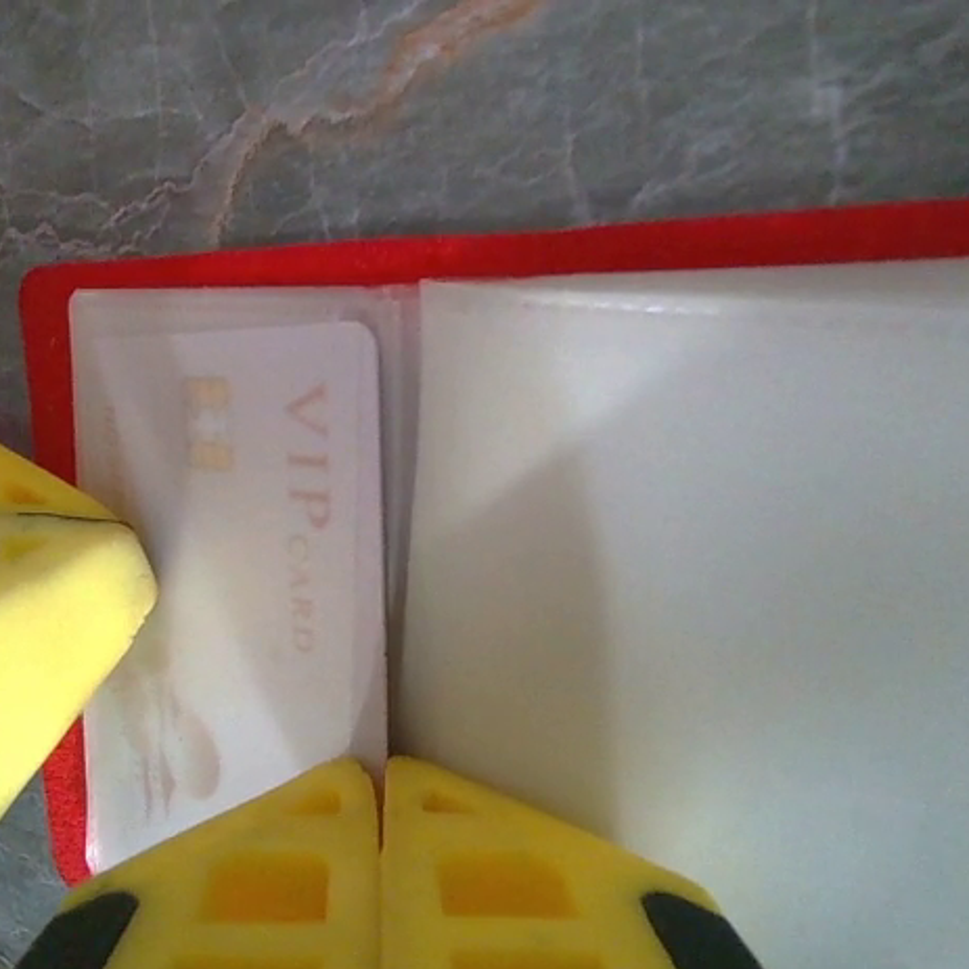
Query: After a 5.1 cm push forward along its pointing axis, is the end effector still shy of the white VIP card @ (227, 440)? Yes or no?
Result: no
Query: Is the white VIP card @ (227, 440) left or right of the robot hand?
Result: left
